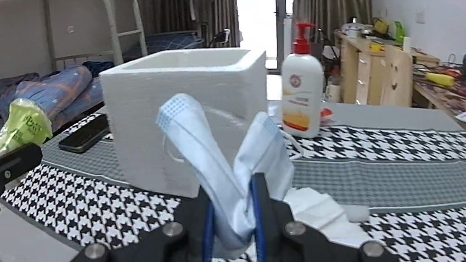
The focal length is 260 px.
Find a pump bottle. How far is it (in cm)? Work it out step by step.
Location: (301, 95)
Opposite edges: (300, 136), (304, 22)
Span in the image = √((304 - 300)² + (136 - 22)²) = 114 px
Actual span ≈ 19.4 cm
Distance = focal length × actual span / span in the image = 260 × 19.4 / 114 = 44.2 cm
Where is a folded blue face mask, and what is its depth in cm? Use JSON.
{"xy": [231, 205], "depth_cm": 9.7}
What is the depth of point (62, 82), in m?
1.33
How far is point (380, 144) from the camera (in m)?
0.40
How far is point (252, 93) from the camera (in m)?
0.26
